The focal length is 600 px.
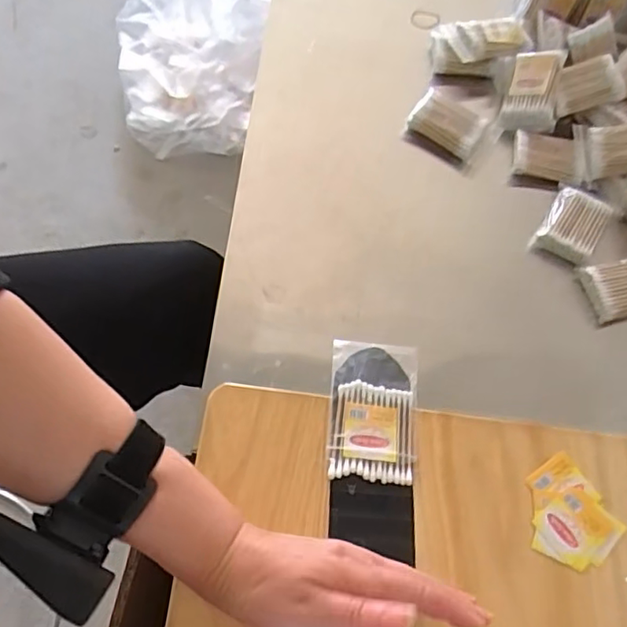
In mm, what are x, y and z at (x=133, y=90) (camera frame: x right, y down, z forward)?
(-343, -420, 1195)

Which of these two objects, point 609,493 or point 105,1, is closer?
point 609,493

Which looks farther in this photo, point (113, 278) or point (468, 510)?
point (113, 278)

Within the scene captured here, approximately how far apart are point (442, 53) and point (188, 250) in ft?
1.252

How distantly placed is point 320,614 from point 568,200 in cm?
49.5

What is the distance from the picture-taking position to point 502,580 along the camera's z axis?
394 millimetres

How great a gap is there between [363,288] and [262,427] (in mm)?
189

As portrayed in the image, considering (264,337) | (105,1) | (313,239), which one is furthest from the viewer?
(105,1)

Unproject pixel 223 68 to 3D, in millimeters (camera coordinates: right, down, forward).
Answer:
(-175, -474, 1231)

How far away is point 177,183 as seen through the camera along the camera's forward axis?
3.943 ft

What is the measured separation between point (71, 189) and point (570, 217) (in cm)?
94.1

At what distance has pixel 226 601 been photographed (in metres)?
0.306

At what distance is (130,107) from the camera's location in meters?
1.180

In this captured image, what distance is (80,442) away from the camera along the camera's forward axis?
11.67 inches

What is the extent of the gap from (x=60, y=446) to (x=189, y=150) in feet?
3.203

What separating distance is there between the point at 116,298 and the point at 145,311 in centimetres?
3.1

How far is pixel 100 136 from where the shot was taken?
1.211 meters

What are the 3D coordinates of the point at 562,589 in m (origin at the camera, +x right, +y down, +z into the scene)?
(0.173, 0.192, 0.394)

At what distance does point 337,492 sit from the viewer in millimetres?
414

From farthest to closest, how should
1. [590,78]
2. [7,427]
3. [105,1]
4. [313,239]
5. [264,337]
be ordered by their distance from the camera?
[105,1]
[590,78]
[313,239]
[264,337]
[7,427]

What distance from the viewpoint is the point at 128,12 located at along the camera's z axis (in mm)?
1295

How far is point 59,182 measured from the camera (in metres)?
1.193
